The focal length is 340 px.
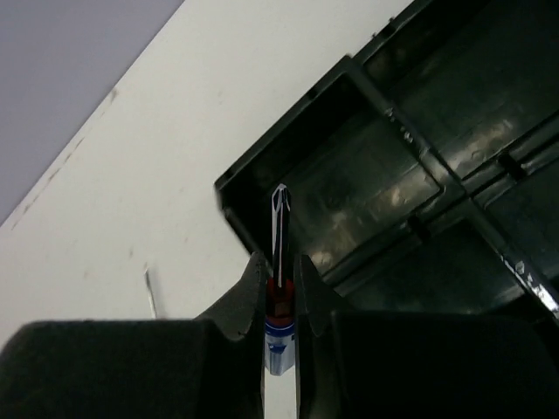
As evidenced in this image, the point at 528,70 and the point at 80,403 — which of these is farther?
the point at 528,70

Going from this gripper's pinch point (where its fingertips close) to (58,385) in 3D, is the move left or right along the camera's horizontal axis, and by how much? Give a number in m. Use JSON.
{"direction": "left", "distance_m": 0.018}

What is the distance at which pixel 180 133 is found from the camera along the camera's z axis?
1.295ft

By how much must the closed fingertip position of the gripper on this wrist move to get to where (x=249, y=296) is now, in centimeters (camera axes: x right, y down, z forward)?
(-0.8, 0.1, -5.0)

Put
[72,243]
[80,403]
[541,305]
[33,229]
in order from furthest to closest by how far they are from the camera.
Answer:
[33,229] → [72,243] → [541,305] → [80,403]

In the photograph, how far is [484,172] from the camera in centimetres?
20.6

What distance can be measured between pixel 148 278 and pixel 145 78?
244mm

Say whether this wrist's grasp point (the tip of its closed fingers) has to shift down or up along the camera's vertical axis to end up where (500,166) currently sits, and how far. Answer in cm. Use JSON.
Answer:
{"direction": "up", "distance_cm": 5.1}

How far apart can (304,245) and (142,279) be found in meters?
0.22

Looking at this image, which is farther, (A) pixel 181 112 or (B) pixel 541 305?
(A) pixel 181 112

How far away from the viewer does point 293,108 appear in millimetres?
251

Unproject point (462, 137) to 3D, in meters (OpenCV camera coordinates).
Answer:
(0.146, -0.061, 0.278)

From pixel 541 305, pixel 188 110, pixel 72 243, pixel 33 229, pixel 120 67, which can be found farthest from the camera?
pixel 33 229

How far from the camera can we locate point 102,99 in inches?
17.51

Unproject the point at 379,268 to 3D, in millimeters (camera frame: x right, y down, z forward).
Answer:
(64, 37, 228)

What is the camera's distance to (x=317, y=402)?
6.2 centimetres

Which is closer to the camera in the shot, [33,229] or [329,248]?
[329,248]

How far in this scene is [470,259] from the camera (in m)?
0.27

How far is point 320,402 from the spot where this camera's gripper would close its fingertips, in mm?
89

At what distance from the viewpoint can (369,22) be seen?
30.8 centimetres

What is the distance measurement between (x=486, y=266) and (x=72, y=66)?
0.47 meters

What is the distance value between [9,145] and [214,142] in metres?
0.28

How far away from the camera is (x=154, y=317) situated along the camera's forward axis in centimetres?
41.5

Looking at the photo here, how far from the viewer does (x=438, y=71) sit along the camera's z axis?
28.3 cm

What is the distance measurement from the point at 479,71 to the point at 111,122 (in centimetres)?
41.4

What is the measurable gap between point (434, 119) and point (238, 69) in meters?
0.20

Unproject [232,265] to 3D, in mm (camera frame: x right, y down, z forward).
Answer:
(-55, 58, 369)
